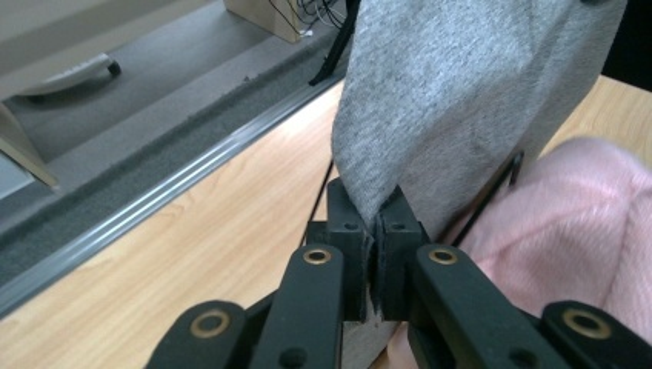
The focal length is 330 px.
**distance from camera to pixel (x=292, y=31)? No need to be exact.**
Roughly 1.55 m

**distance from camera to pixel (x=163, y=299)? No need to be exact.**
Roughly 0.30 m

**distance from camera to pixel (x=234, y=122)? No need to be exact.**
Roughly 1.29 m

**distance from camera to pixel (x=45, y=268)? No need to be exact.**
Roughly 0.97 m

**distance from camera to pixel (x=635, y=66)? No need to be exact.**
Roughly 1.02 m

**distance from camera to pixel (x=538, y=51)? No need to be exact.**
Roughly 0.11 m

